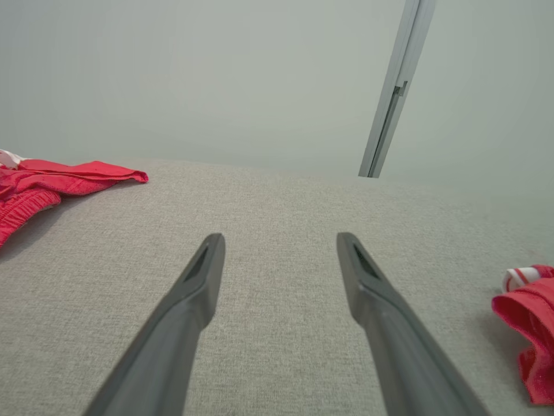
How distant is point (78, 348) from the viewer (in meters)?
0.18

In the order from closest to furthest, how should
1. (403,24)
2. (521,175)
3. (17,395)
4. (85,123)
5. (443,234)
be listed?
(17,395) < (443,234) < (403,24) < (85,123) < (521,175)

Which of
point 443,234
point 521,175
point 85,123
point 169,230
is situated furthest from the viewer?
point 521,175

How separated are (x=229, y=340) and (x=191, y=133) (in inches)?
25.47

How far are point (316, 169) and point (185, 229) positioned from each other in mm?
558

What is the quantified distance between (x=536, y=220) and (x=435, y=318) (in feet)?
1.05

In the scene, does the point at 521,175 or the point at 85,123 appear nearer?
the point at 85,123

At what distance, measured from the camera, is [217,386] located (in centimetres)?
16.9

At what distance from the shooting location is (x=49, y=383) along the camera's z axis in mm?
162

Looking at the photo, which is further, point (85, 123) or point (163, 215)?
point (85, 123)

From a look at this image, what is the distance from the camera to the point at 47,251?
0.834 feet

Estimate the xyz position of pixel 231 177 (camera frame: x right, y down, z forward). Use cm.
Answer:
(-6.7, -4.6, 43.2)

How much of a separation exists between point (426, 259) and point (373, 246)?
55 mm

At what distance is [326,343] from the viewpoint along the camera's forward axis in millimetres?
197

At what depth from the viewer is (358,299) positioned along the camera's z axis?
3.09 inches

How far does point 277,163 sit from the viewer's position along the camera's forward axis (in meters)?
0.78

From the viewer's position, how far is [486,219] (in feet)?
1.23

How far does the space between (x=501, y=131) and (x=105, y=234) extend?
0.93 m

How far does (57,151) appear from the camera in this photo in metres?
0.77

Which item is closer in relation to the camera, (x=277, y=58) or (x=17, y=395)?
(x=17, y=395)

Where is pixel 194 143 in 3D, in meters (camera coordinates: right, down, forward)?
(-0.215, -0.169, 0.759)

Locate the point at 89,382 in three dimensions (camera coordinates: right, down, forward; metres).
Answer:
(-0.112, 0.104, 0.164)

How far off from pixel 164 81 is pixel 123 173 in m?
0.41
